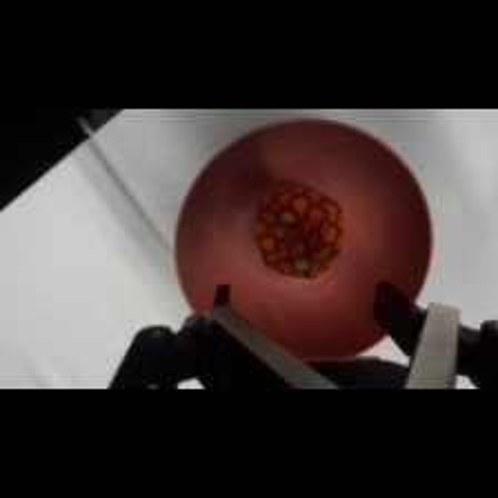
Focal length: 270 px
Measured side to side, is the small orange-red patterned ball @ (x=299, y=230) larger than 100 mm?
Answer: No.
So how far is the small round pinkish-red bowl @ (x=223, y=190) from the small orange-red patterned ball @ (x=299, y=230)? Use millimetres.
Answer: 71 mm.
